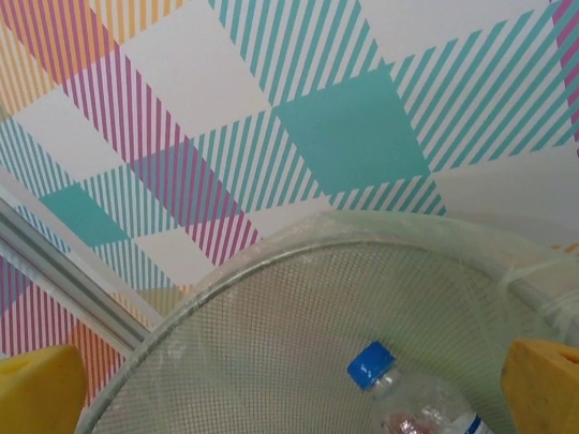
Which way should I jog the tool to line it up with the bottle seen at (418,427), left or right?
Compared with the jaws, the bottle seen at (418,427) is off to the right.
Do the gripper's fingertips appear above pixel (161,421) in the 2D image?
Yes.
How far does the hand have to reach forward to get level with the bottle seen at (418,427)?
The remaining forward travel before the fingers are even with the bottle seen at (418,427) is 10.4cm.
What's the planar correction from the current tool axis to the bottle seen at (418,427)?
To center the bottle seen at (418,427) on the tool axis, the gripper moves 8.0cm to the right and 16.3cm down.
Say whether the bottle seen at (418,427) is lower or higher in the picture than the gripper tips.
The bottle seen at (418,427) is lower in the picture.
